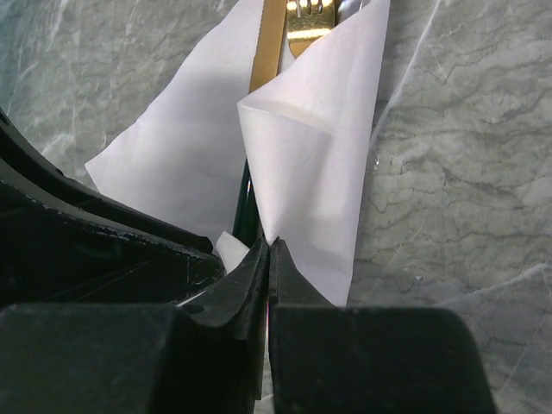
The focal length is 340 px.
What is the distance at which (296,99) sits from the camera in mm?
147

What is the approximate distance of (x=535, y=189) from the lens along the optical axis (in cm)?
13.3

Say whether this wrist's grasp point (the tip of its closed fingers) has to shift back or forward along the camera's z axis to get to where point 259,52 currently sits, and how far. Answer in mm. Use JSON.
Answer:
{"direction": "forward", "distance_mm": 31}

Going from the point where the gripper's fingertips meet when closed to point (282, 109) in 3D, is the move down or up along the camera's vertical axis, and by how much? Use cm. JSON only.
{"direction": "up", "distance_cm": 6.0}

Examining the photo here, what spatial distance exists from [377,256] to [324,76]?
0.085 m

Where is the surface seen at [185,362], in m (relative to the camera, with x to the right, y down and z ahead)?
(-0.011, 0.018, 0.038)

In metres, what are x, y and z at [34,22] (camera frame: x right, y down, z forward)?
(-0.200, -0.147, 0.270)

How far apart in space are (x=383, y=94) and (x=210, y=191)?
4.19 inches

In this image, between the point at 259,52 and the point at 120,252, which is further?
the point at 259,52

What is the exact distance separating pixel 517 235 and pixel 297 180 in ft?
0.301

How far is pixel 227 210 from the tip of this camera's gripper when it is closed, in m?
0.053

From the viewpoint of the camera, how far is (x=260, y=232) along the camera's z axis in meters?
0.180

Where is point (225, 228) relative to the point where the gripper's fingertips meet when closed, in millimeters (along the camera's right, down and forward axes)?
(-27, -6, 43)

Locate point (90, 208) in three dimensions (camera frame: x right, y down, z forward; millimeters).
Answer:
(-86, 1, 151)

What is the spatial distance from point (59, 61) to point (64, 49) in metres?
0.010

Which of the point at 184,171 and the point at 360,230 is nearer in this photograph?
the point at 360,230

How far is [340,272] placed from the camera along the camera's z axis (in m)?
0.156

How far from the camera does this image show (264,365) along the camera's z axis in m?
0.054

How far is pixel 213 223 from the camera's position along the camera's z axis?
7.73 inches

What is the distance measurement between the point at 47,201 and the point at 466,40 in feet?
0.575

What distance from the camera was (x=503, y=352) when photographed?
0.137 m

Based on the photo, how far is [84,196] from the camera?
15.1cm

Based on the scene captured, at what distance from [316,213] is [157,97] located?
13.6 centimetres

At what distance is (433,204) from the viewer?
148 mm

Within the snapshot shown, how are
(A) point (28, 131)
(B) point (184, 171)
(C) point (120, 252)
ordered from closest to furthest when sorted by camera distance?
(C) point (120, 252) < (B) point (184, 171) < (A) point (28, 131)

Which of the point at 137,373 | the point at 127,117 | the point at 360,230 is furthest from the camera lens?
the point at 127,117

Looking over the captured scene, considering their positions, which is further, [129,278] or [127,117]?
[127,117]
